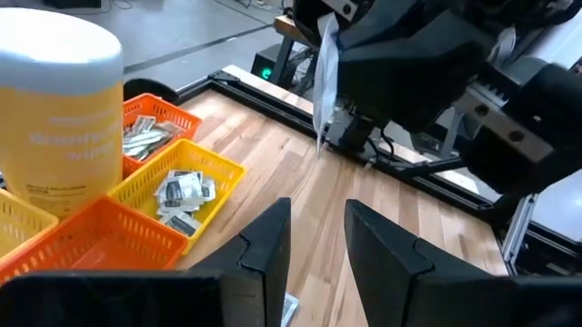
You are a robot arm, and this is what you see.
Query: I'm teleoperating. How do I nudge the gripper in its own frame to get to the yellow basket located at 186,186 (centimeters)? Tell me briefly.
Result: Move 15.7 cm left, 11.0 cm down and 27.3 cm forward.
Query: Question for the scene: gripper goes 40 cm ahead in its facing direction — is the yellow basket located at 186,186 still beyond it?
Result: no
